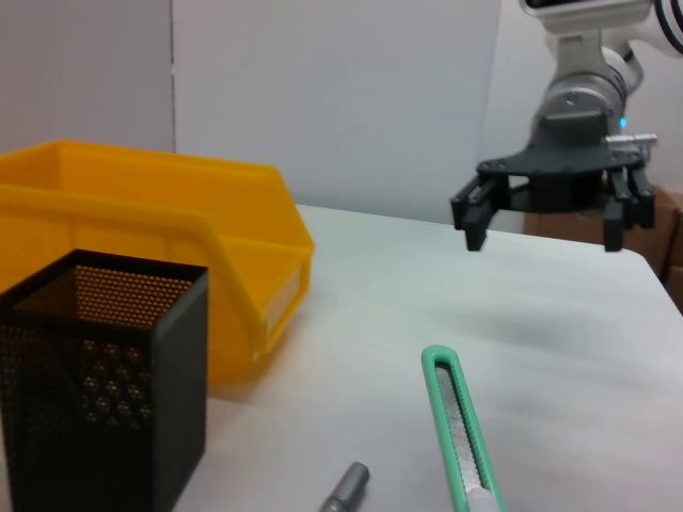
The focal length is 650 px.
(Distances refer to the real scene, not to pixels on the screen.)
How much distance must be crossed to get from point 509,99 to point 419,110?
1.828 metres

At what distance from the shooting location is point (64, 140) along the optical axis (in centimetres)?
51.5

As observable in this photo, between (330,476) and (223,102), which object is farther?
(223,102)

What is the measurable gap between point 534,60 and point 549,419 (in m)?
2.260

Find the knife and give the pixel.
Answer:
[460, 427]

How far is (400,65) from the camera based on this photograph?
786 mm

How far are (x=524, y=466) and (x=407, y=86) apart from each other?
0.536 metres

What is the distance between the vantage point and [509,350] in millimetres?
499

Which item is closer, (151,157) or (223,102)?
(151,157)

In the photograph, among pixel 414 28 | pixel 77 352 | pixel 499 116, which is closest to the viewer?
pixel 77 352

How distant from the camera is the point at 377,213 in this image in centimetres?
85.4

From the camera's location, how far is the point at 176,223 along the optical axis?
1.220 feet

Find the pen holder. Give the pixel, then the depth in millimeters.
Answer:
[102, 395], 273 millimeters

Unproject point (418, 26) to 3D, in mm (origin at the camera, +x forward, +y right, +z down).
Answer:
(768, 100, -274)

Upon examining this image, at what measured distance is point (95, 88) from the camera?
678 mm

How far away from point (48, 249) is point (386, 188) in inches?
20.04

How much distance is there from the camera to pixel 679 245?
6.489ft

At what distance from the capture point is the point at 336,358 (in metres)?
0.467

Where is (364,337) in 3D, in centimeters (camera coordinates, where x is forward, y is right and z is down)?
(50.0, 2.3, 6.1)
